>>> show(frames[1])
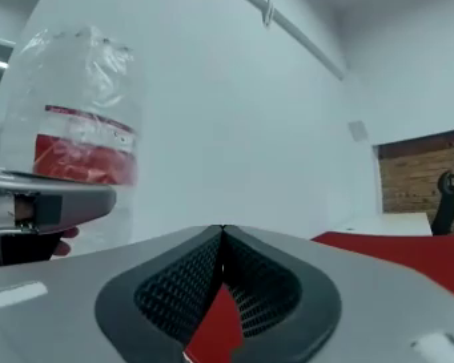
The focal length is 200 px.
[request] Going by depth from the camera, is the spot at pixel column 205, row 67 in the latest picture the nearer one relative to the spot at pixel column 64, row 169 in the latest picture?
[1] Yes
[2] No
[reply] [2] No
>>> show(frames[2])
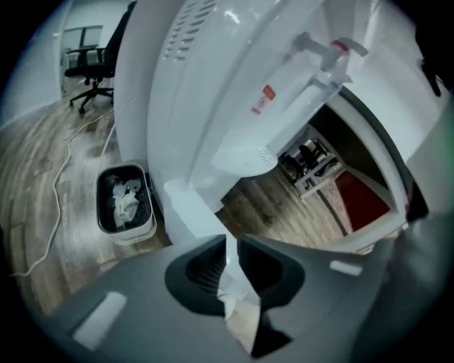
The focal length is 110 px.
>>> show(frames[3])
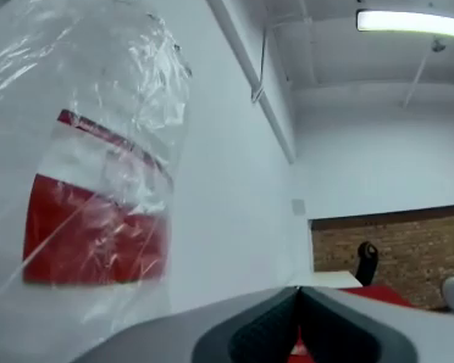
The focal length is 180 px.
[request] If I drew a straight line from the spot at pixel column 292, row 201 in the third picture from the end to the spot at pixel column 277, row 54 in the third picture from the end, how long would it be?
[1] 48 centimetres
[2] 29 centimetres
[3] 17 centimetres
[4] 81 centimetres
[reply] [4] 81 centimetres
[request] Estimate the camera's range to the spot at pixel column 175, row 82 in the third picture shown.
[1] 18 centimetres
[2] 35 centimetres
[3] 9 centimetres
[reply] [1] 18 centimetres
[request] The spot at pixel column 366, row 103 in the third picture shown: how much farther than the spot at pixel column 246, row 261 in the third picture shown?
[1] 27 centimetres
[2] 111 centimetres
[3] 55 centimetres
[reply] [2] 111 centimetres
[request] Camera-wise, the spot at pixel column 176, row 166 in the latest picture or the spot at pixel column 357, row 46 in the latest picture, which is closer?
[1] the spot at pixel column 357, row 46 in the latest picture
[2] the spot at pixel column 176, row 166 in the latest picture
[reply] [2] the spot at pixel column 176, row 166 in the latest picture
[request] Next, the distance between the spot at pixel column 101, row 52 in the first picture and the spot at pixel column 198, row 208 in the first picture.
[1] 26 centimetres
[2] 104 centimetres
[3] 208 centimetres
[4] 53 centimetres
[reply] [4] 53 centimetres
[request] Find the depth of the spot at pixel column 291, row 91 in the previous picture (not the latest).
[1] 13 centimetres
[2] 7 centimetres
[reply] [1] 13 centimetres
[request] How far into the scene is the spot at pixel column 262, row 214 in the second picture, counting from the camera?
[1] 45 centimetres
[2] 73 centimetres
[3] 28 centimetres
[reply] [2] 73 centimetres
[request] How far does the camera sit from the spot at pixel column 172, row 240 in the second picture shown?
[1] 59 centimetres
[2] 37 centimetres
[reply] [2] 37 centimetres
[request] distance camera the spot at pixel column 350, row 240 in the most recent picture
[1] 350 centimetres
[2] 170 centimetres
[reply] [2] 170 centimetres
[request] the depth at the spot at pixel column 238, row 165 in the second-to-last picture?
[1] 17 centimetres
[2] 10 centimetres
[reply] [1] 17 centimetres
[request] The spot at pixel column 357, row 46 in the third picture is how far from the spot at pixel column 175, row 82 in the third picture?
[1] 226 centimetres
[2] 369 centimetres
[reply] [1] 226 centimetres
